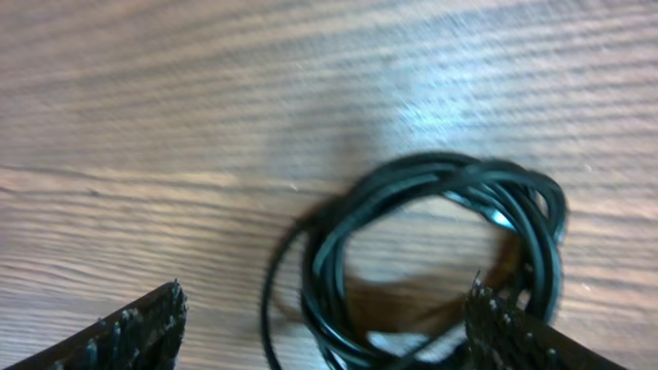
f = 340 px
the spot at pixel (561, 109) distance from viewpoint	149 millimeters.
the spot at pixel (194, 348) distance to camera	179 millimeters.
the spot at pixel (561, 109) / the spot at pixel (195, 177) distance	177 millimeters.
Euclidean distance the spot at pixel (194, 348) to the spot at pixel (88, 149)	121 millimeters.
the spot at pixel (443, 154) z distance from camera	156 millimeters.
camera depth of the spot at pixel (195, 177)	170 millimeters.
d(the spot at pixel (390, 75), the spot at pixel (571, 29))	81 millimeters.
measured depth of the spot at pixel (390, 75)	156 millimeters.
